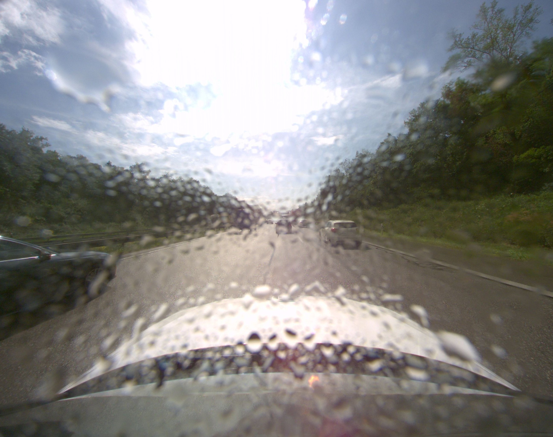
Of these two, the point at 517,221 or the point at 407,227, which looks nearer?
the point at 517,221

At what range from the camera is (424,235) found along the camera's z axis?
16.4 m

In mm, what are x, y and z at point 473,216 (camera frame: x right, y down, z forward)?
(12945, -82, 13857)

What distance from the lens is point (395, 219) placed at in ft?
73.4

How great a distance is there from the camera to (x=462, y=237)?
1294 cm

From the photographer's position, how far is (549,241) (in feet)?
28.8

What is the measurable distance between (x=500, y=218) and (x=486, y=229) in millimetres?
1034

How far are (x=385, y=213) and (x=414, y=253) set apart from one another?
19.1 meters

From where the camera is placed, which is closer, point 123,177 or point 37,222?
point 37,222

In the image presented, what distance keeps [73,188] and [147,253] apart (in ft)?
176

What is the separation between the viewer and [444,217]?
1595 centimetres

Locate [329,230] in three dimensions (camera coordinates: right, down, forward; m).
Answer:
(2.68, 0.71, 11.40)

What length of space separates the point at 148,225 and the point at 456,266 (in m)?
55.1

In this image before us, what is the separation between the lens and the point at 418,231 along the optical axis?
17207mm

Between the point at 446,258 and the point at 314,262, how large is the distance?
16.2 ft

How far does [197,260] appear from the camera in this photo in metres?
8.13

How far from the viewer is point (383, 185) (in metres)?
30.2

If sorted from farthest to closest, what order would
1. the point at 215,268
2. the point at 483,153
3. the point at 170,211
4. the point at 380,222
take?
the point at 170,211 > the point at 380,222 > the point at 483,153 > the point at 215,268

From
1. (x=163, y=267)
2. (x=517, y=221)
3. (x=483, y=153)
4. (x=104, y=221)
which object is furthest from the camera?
(x=104, y=221)

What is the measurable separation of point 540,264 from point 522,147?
647 inches

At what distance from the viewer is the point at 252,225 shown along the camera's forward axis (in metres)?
24.1

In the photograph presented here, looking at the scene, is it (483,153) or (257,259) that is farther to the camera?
(483,153)

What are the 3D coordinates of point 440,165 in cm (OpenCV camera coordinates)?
(1672, -535, 2162)
